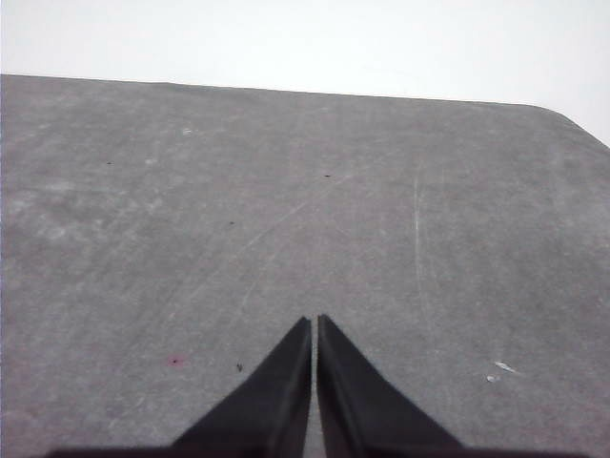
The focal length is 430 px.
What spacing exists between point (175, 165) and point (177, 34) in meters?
0.287

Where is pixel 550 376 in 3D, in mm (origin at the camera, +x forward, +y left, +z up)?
(254, -139, -87)

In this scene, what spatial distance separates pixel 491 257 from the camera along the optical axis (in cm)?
34.8

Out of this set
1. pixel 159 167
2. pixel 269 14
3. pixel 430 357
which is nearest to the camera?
pixel 430 357

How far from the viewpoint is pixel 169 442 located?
0.682 feet

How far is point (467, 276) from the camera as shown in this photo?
12.83 inches

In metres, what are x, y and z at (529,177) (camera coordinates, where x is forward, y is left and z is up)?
(0.474, -0.236, 0.054)

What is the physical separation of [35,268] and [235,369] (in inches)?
6.70

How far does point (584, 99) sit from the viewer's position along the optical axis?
26.84 inches

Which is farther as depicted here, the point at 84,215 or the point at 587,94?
the point at 587,94

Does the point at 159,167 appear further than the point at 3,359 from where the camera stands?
Yes

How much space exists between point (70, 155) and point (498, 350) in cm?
43.8

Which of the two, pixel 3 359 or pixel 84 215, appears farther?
pixel 84 215

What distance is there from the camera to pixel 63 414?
21.6 centimetres

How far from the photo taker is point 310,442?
213 millimetres

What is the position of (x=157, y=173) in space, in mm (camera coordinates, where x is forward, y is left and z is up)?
(431, 155, 54)

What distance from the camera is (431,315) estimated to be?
0.950 ft

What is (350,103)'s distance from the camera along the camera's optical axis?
65.2cm

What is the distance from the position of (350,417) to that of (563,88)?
2.466 ft

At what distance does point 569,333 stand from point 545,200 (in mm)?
189

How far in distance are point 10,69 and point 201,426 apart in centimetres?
78.3

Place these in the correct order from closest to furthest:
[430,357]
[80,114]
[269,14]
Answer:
1. [430,357]
2. [80,114]
3. [269,14]

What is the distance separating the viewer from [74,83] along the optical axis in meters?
0.646
